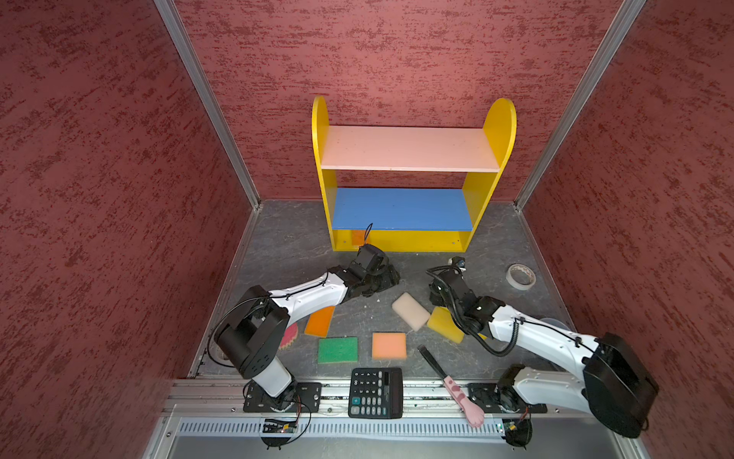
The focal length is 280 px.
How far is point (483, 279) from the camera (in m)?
0.999
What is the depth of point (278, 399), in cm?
64.7
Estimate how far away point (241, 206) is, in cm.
116.1
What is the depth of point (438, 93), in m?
0.895
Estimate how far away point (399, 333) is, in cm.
86.3
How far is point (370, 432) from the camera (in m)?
0.709
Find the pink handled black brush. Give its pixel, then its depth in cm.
(476, 418), 70.1 cm
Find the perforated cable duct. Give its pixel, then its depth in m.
(188, 428), 0.708 m
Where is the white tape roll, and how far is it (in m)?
(519, 277), 1.001 m
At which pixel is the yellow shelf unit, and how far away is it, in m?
(406, 220), 0.928 m
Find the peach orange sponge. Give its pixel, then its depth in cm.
(384, 345), 82.0 cm
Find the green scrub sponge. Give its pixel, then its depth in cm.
(330, 349), 82.3 cm
